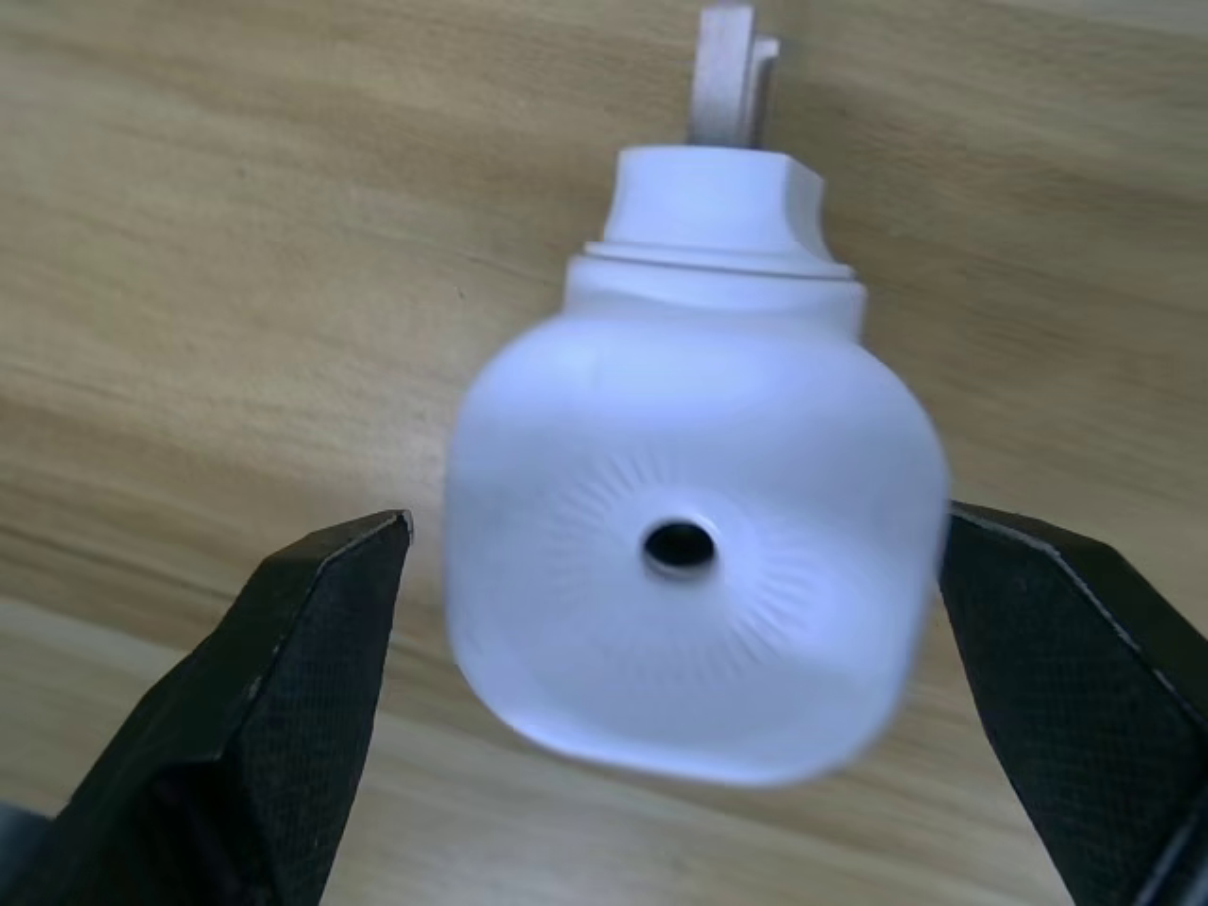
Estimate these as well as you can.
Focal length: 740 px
- Is the heater's width bigger than 4 in?
- no
- What's the span of the heater along its longest direction?
- 2.9 in
